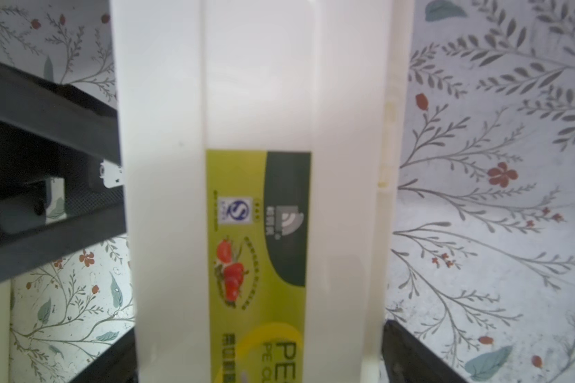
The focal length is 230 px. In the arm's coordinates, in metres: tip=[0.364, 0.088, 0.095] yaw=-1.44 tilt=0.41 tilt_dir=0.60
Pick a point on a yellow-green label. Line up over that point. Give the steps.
Yellow-green label: at (258, 183)
Going straight down, the gripper lands at: (269, 335)
Gap right in the picture ≈ 0.002 m
Gap up in the picture ≈ 0.058 m
Picture right, in the arm's axes = (cos(yaw), sin(yaw)) = (cos(-1.44), sin(-1.44)) = (0.130, -0.991)
Picture up, in the arm's axes = (-sin(yaw), cos(yaw)) = (0.991, 0.130)
Move = gap right * picture right + gap up * picture up = 0.002 * (0.130, -0.991) + 0.058 * (0.991, 0.130) = (0.058, 0.006) m
New position = tip + move = (0.364, 0.088) + (0.058, 0.006) = (0.422, 0.094) m
Length of the move = sqrt(0.058^2 + 0.006^2) = 0.058 m
Already lined up (within 0.02 m)? 0.058 >= 0.02, so no
